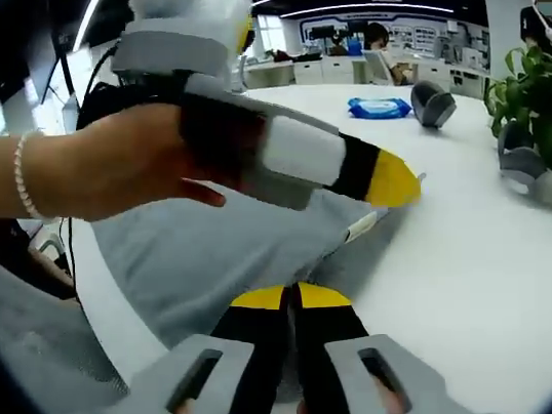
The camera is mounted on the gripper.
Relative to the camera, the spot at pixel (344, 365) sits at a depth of 5 cm.
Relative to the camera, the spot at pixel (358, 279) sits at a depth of 20 cm.
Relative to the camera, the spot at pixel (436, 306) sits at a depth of 15 cm.
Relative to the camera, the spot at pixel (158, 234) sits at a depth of 31 cm.
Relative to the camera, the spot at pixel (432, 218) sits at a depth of 23 cm.
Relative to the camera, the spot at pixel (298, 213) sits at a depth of 29 cm.
